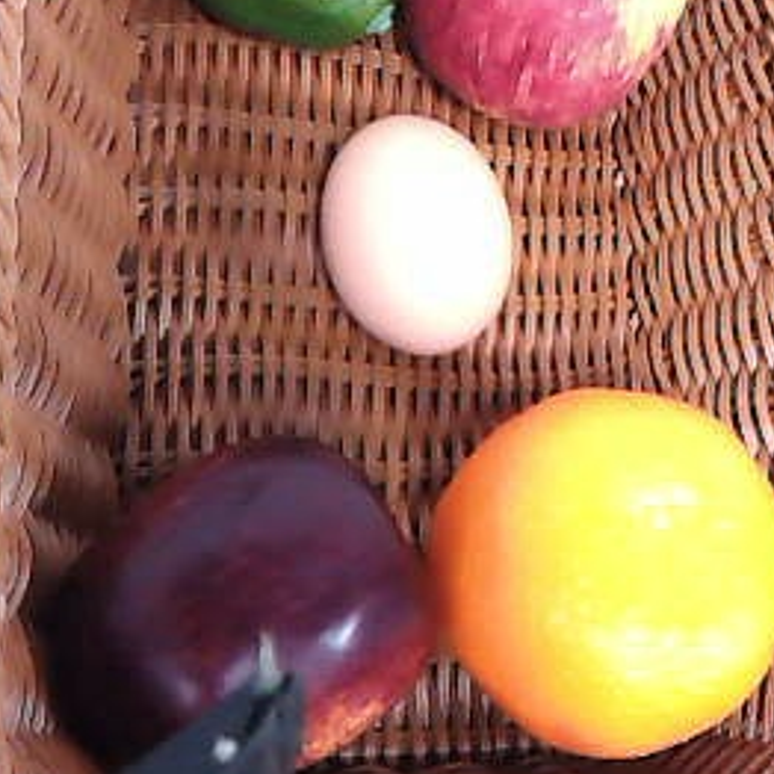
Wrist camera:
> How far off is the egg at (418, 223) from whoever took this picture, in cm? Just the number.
29.5
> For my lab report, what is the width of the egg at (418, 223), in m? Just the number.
0.043
